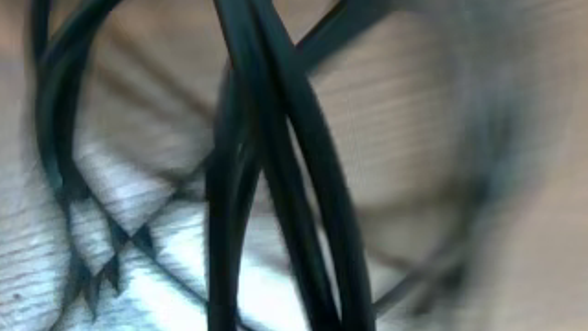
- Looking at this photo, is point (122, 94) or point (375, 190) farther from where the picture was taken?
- Point (375, 190) is more distant.
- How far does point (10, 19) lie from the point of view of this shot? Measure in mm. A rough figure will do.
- 162 millimeters.
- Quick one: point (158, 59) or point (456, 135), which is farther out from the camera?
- Point (456, 135) is further away.
